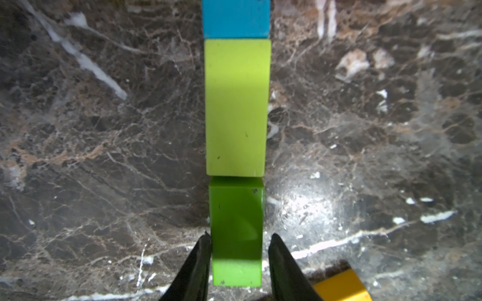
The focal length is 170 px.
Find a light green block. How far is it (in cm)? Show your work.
Pixel: (236, 60)
Edge pixels: (205, 107), (267, 107)
Span in pixels = 267 - 205 = 62 px
True span ~ 2.9 cm
Distance = focal length * true span / span in pixels = 170 * 2.9 / 62 = 8.0 cm
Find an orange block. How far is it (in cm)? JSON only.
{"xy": [344, 286], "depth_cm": 10.5}
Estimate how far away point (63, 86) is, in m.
0.10
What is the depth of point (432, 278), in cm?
11.1
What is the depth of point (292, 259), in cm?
7.3
